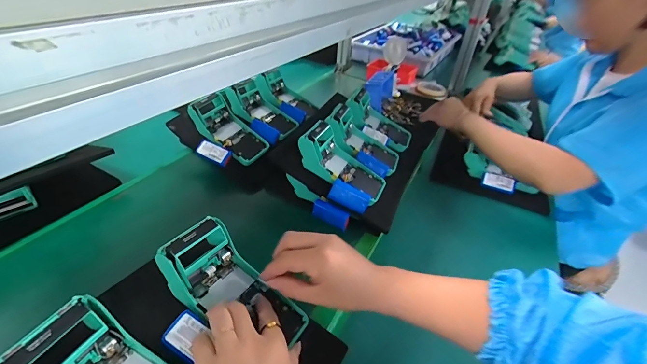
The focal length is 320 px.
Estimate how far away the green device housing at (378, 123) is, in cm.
74.0
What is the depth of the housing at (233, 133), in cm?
68.6
